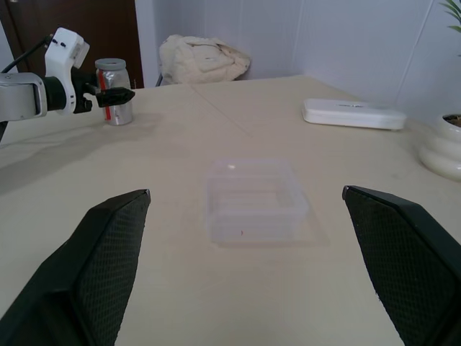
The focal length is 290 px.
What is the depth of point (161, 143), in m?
0.468
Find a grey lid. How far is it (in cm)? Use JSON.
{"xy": [111, 64], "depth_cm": 47.3}
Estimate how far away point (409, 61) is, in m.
0.617
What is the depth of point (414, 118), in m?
0.631
